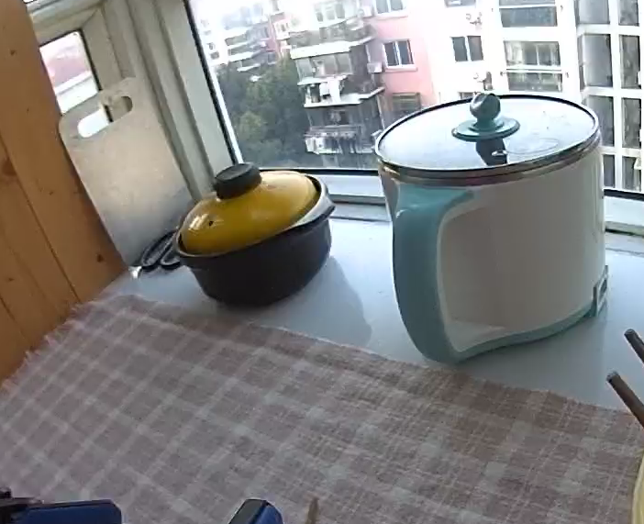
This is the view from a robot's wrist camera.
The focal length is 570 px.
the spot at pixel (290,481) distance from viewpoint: 0.366 metres
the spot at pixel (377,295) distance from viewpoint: 0.525 metres
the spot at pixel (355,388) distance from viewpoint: 0.423 metres
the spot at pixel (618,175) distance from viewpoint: 0.509 metres
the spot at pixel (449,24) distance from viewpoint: 0.544 metres
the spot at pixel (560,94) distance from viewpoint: 0.509 metres
